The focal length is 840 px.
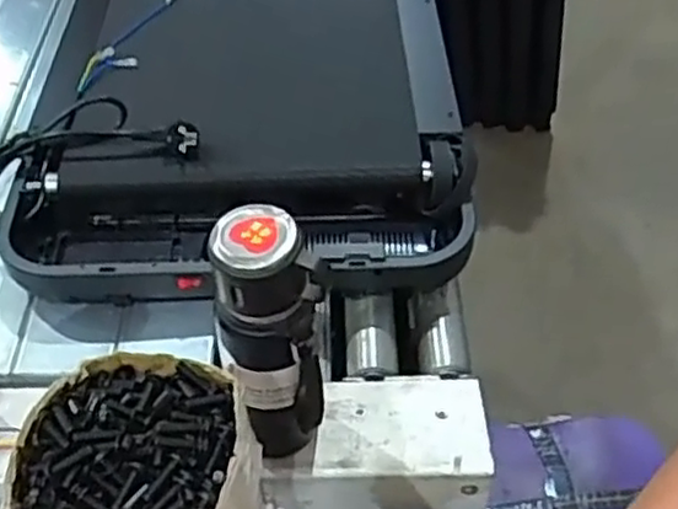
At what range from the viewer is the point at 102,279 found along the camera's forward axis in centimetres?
80.5

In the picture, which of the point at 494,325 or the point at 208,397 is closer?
the point at 208,397

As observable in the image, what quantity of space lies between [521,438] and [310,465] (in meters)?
0.56

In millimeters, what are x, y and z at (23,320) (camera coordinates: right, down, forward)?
(-314, 65, 823)

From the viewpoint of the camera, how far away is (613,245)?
1897 millimetres

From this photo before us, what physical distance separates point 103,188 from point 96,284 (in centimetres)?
12.2

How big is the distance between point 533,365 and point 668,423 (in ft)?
0.89

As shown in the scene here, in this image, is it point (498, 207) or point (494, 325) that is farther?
point (498, 207)

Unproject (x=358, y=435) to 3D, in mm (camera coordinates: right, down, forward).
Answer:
(17, 160, 738)

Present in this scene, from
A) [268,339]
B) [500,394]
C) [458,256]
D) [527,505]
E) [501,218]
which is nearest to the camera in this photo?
[268,339]

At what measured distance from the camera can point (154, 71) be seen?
1.28m

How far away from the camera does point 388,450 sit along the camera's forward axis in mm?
727

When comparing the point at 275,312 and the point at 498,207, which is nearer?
the point at 275,312

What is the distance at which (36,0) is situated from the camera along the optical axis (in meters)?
1.26

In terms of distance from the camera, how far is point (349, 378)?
78.9 cm

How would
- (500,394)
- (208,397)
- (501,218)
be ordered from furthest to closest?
(501,218) → (500,394) → (208,397)

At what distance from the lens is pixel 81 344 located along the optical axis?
0.80m

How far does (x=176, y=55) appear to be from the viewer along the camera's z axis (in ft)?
4.11

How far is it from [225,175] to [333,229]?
0.417 feet

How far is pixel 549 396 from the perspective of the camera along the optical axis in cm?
170.0

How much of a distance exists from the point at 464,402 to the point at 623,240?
4.144 ft

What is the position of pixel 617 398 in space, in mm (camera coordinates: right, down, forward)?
(549, 286, 1679)

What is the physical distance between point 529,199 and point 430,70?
92.8 centimetres
